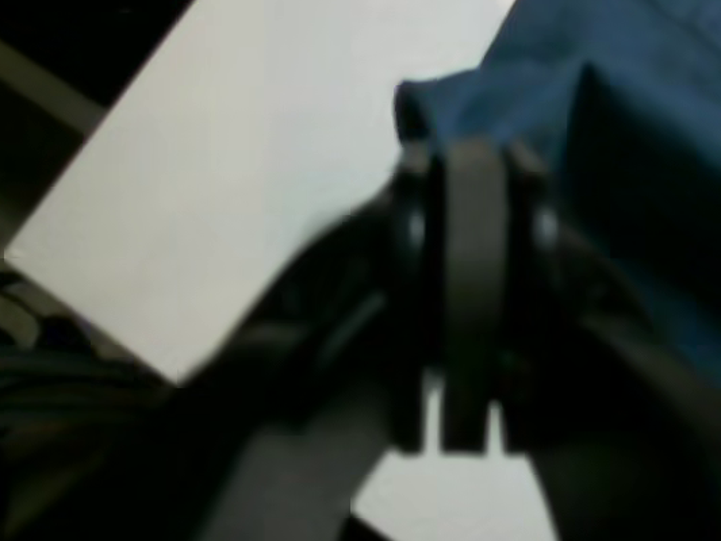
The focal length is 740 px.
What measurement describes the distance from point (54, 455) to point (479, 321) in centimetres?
99.8

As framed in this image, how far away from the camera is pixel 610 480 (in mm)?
77

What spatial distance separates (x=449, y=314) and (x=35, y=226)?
0.484ft

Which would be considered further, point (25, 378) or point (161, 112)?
point (25, 378)

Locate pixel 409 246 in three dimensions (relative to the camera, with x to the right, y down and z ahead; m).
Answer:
(0.006, -0.003, 0.094)

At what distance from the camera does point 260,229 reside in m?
0.194

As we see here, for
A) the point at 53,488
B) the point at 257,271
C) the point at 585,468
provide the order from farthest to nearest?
the point at 53,488
the point at 257,271
the point at 585,468

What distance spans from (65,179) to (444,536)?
0.443ft

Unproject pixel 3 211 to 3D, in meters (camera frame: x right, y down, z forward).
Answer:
(-0.520, -0.089, 1.150)

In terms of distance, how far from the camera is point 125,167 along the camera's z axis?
204 mm

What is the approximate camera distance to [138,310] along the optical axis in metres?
0.197

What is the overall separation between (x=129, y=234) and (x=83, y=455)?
85.9cm

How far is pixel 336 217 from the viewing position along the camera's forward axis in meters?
0.191

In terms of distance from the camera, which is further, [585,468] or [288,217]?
[288,217]

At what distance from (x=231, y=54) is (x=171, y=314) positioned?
0.072 m

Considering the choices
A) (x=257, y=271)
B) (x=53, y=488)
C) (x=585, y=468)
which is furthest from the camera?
(x=53, y=488)

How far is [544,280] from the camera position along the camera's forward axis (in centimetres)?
8.7

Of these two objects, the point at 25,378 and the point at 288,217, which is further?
the point at 25,378

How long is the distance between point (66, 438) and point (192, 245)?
2.892 feet

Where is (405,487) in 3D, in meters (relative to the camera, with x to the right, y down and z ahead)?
(0.011, 0.052, 0.179)

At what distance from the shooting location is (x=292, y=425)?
0.073m

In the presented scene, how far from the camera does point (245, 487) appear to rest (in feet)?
0.214

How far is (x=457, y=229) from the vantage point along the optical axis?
0.316 feet
